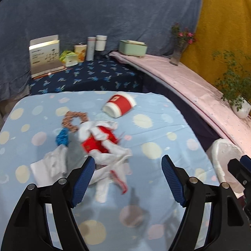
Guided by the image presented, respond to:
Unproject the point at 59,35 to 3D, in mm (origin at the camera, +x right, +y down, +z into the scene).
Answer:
(-443, -606, 531)

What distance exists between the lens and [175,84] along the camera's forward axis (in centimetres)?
54.6

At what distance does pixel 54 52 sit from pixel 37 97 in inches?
17.21

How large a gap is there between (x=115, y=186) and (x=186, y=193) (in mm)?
182

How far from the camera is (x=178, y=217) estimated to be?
17.9 centimetres

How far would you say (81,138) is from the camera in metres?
0.239

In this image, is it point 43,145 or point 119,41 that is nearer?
point 43,145

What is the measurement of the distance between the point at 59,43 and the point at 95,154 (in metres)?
0.826

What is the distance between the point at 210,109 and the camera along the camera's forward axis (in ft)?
1.478

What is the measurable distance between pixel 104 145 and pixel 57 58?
30.17 inches

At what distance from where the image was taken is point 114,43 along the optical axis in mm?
800

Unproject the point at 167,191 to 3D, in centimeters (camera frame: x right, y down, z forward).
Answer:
(9.3, 14.7, 22.2)

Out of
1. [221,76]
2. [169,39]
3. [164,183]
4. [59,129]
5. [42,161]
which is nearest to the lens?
[42,161]

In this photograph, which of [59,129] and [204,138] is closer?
[59,129]

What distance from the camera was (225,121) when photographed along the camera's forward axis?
438mm

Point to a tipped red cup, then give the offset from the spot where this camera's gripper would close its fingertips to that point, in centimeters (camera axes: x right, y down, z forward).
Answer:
[120,105], offset (-1.7, -9.3, 21.3)

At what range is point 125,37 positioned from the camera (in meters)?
0.796

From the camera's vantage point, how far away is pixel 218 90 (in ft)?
2.689
